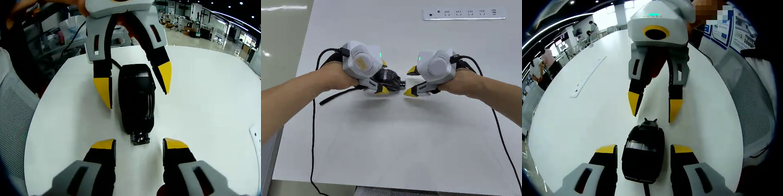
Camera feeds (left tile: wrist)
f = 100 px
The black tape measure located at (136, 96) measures 0.043 metres across.
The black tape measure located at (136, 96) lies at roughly 0.113 metres from the camera.
